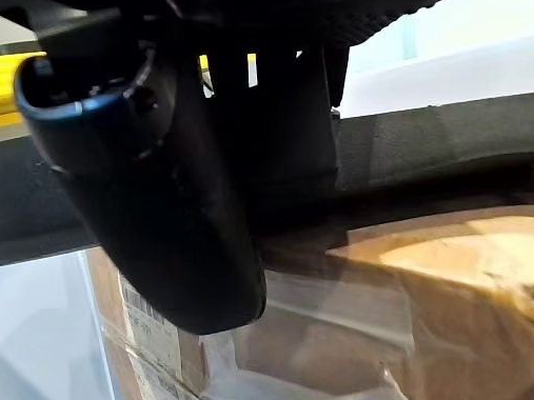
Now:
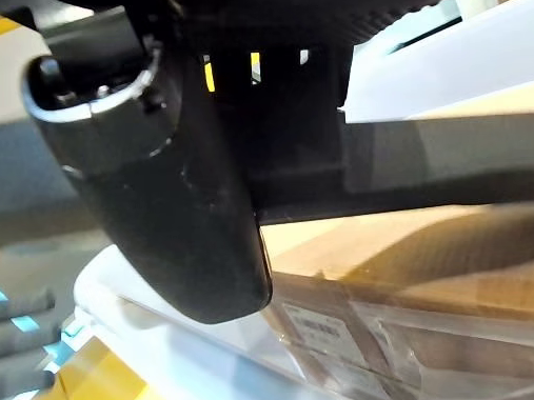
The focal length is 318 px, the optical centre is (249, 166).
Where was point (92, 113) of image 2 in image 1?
moved
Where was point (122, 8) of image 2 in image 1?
on the gripper
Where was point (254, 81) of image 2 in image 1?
moved
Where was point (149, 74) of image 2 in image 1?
moved
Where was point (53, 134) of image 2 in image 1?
on the gripper
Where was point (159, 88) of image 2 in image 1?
on the gripper
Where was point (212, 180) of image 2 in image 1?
on the gripper
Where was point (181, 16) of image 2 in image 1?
on the gripper
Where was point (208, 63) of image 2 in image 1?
moved
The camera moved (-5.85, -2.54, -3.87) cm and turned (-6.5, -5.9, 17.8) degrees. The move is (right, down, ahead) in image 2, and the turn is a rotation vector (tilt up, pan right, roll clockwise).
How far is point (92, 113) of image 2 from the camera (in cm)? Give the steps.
Same point in image 1: it moved, so can't triangulate
Depth ≈ 5.3 cm
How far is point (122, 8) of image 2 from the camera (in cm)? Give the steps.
Same point in image 1: it moves with the camera, so can't triangulate
Depth ≈ 5.0 cm
